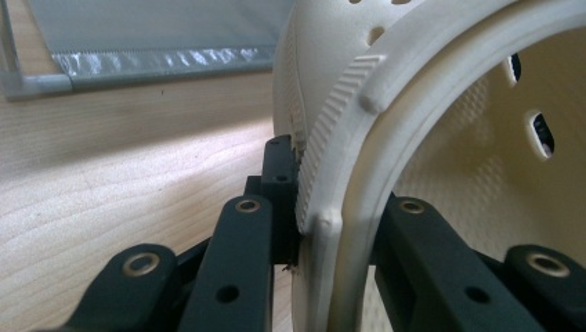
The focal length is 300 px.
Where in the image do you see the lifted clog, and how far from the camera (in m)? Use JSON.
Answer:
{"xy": [415, 139], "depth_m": 0.069}

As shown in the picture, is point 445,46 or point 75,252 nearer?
point 445,46

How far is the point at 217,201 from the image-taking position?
0.240m

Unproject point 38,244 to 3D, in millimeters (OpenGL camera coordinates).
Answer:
(-145, -45, -170)

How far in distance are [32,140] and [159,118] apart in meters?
0.080

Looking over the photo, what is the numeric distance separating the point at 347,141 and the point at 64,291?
0.190 meters

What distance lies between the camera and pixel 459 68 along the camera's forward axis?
66 mm

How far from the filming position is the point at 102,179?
20.0cm

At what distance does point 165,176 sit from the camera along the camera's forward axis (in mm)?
224

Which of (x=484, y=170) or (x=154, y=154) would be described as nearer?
(x=484, y=170)

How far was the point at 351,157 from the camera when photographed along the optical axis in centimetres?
6.9

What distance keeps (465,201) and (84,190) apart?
0.230m

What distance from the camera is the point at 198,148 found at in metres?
0.247

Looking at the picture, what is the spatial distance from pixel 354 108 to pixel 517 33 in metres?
0.040

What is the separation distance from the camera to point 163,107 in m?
0.243

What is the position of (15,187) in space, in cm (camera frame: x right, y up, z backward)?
(-16.1, -1.3, -17.3)

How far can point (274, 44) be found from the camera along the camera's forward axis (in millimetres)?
342

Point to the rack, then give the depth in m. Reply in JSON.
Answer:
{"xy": [159, 58], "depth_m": 0.254}
